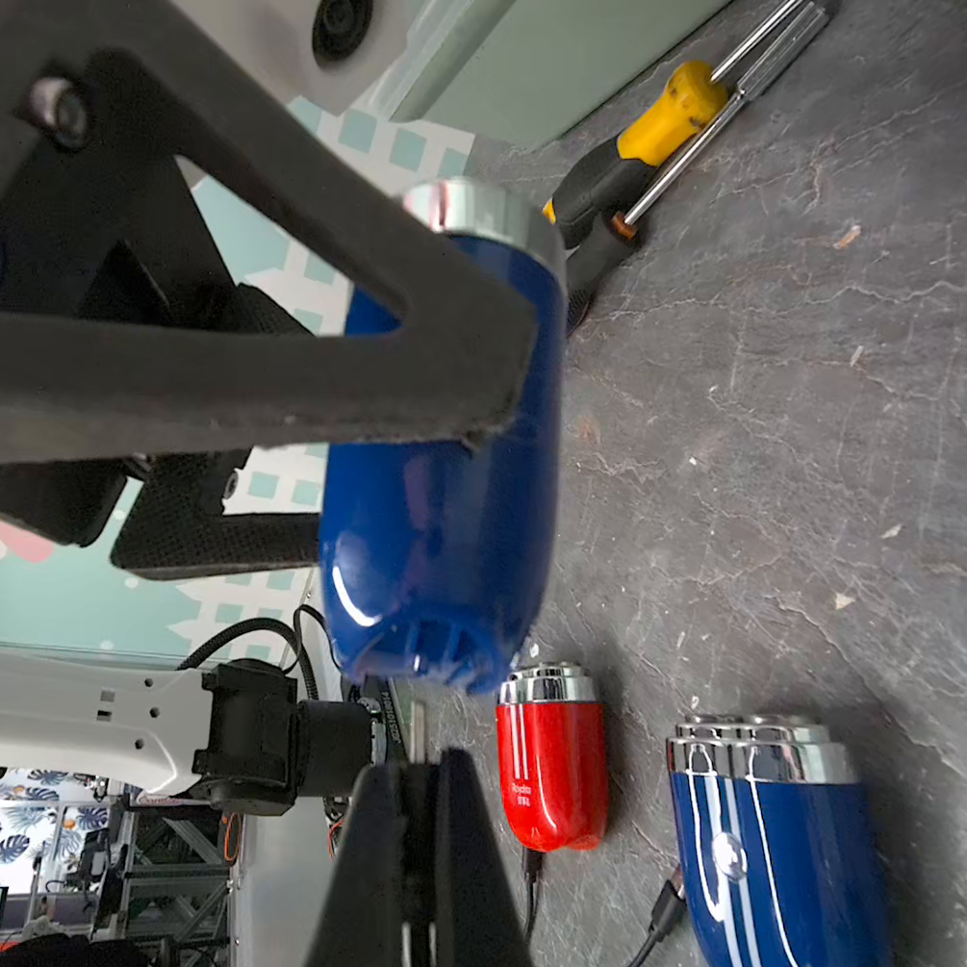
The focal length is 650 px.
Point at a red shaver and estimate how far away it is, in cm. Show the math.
Position in the image: (548, 716)
Endpoints: (500, 762), (604, 754)
Apparent size = √((604 - 500)² + (762 - 754)²) = 104 px
Physical size ≈ 4.6 cm
Depth = focal length · physical size / apparent size = 650 · 4.6 / 104 = 28.7 cm
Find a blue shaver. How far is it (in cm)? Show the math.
Position in the image: (779, 860)
Endpoints: (685, 880), (875, 853)
Apparent size = √((875 - 685)² + (880 - 853)²) = 192 px
Physical size ≈ 5.1 cm
Depth = focal length · physical size / apparent size = 650 · 5.1 / 192 = 17.3 cm
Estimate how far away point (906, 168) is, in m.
0.204
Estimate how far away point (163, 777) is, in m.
0.392
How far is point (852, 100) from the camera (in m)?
0.226
